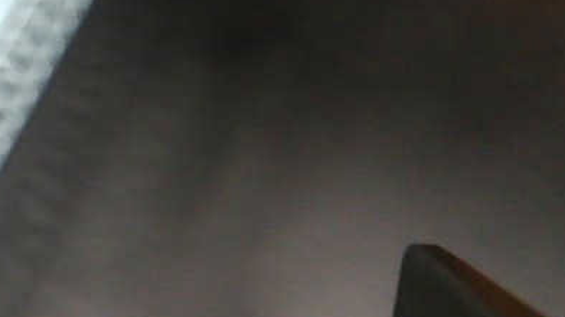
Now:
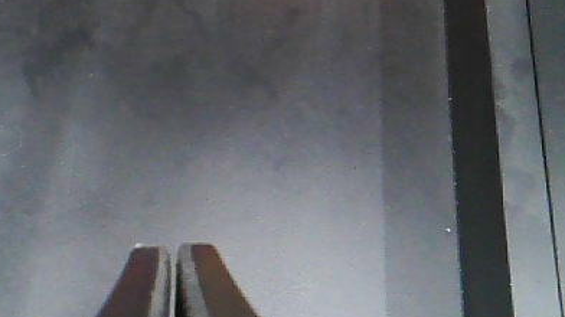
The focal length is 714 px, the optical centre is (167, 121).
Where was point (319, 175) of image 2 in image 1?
[531, 261]
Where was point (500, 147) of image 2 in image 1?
out of view
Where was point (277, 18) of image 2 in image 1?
[526, 53]
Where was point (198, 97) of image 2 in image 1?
[406, 129]
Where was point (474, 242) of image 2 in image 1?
out of view
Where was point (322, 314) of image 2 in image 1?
out of view
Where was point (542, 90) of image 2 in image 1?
out of view
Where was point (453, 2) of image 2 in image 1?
out of view
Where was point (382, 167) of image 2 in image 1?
out of view
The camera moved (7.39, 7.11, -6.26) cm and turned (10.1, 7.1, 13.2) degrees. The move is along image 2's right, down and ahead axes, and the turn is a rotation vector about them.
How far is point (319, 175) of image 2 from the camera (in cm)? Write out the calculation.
In image 1: (531, 261)
Lens distortion: small
Without the rotation = (531, 261) rotated by (-10.1, -7.1, -13.2) degrees = (474, 307)
Parallax in x = 474 - 319 = 155 px
Pixels from centre = 474 - 167 = 307 px
Depth = (focal length * move right - pixels from centre * move ahead) / parallax = (714 * 7.39 - 307 * (-6.26)) / 155 = (5276.46 - (-1921.82)) / 155 = 7198.28 / 155 = 46.4 cm
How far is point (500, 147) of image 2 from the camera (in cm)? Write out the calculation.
In image 1: out of view, so can't triangulate
Estimated depth: about 40.5 cm
